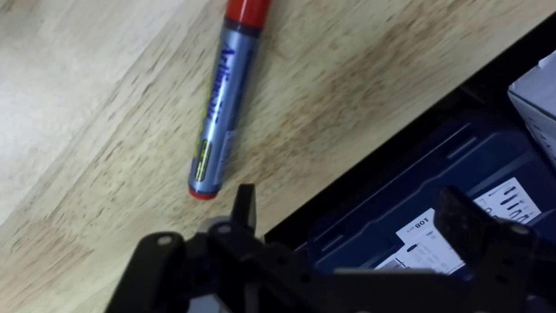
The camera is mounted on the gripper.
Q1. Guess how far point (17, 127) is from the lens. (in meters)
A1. Approximately 0.179 meters.

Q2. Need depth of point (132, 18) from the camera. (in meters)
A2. Point (132, 18) sits about 0.154 meters away.

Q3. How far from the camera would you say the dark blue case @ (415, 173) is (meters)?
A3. The dark blue case @ (415, 173) sits about 0.488 meters away.

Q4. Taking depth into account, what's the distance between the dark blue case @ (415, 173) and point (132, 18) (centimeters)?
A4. About 43.7 centimeters.

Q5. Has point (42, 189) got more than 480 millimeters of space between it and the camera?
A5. no

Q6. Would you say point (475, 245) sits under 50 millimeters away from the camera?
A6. no

